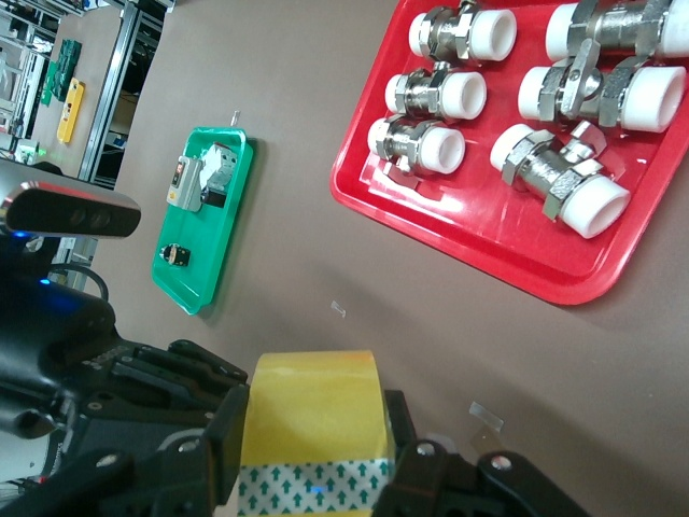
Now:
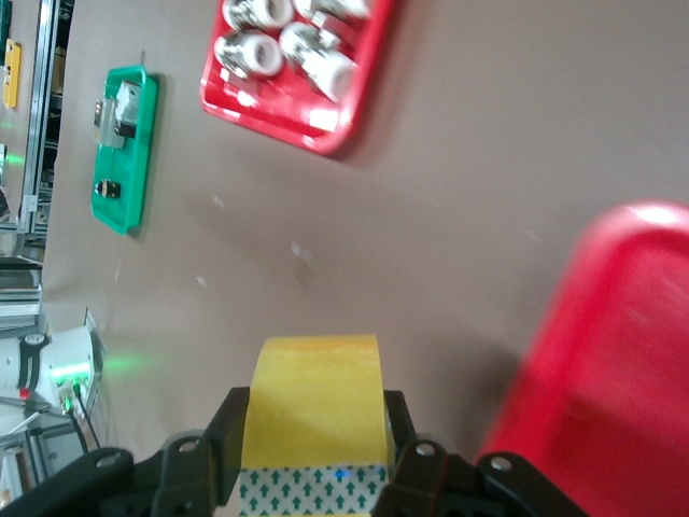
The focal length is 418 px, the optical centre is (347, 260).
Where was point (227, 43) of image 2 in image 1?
[391, 129]
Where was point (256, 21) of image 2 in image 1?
[440, 109]
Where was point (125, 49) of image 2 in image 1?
[213, 105]
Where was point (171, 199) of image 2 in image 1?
[262, 287]
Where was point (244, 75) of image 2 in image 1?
[407, 169]
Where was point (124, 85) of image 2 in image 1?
[215, 148]
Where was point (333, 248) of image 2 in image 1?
[548, 427]
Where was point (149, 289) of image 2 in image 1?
hidden
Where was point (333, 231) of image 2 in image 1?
[549, 403]
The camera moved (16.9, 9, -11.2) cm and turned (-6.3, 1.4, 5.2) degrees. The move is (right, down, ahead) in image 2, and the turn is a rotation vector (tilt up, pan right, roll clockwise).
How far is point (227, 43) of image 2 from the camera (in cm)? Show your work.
In image 1: (391, 129)
Lens distortion: small
Corrected for the turn = (391, 129) rotated by (6.3, -1.4, -5.2) degrees = (368, 74)
Disparity in x = 368 - 227 = 141 px
Pixels from centre = 368 - 347 = 21 px
Depth = (focal length * move right - pixels from centre * move ahead) / disparity = (418 * 16.9 - 21 * (-11.2)) / 141 = (7064.2 - (-235.2)) / 141 = 7299.4 / 141 = 51.8 cm
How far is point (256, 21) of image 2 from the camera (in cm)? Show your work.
In image 1: (440, 109)
Lens distortion: small
Corrected for the turn = (440, 109) rotated by (6.3, -1.4, -5.2) degrees = (417, 48)
Disparity in x = 417 - 256 = 161 px
Pixels from centre = 417 - 347 = 70 px
Depth = (focal length * move right - pixels from centre * move ahead) / disparity = (418 * 16.9 - 70 * (-11.2)) / 161 = (7064.2 - (-784)) / 161 = 7848.2 / 161 = 48.7 cm
